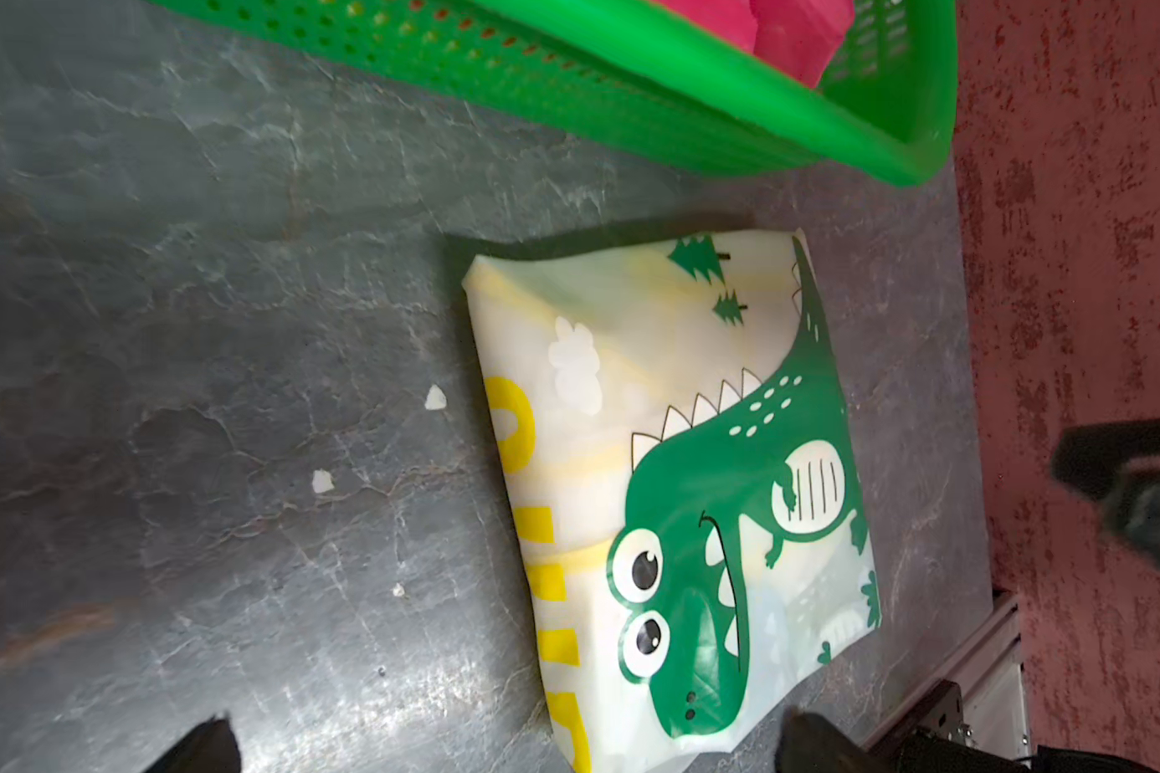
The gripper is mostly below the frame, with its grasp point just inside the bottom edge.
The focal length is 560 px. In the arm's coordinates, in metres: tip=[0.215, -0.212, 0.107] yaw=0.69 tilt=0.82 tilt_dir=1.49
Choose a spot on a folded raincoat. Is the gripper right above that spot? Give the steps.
Folded raincoat: at (669, 517)
Going straight down, the gripper lands at: (315, 620)
Gap right in the image ≈ 0.123 m
Gap up in the image ≈ 0.027 m
Image right, in the arm's axes = (cos(yaw), sin(yaw)) = (cos(0.69), sin(0.69)) = (0.771, 0.637)
Image up, in the arm's axes = (-sin(yaw), cos(yaw)) = (-0.637, 0.771)
Move = gap right × image right + gap up × image up = 0.123 × (0.771, 0.637) + 0.027 × (-0.637, 0.771) = (0.078, 0.099) m
New position = tip + move = (0.215, -0.212) + (0.078, 0.099) = (0.293, -0.113) m
Length of the move = √(0.078² + 0.099²) = 0.126 m
Lined up (within 0.02 m)? 0.126 ≥ 0.02, so no
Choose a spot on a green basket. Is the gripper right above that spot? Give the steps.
Green basket: at (495, 48)
Going straight down, the gripper lands at: (315, 620)
Gap right in the image ≈ 0.031 m
Gap up in the image ≈ 0.160 m
Image right, in the arm's axes = (cos(yaw), sin(yaw)) = (cos(0.69), sin(0.69)) = (0.771, 0.637)
Image up, in the arm's axes = (-sin(yaw), cos(yaw)) = (-0.637, 0.771)
Move = gap right × image right + gap up × image up = 0.031 × (0.771, 0.637) + 0.160 × (-0.637, 0.771) = (-0.078, 0.143) m
New position = tip + move = (0.215, -0.212) + (-0.078, 0.143) = (0.137, -0.069) m
Length of the move = √((-0.078)² + 0.143²) = 0.163 m
Lined up (within 0.02 m)? 0.163 ≥ 0.02, so no
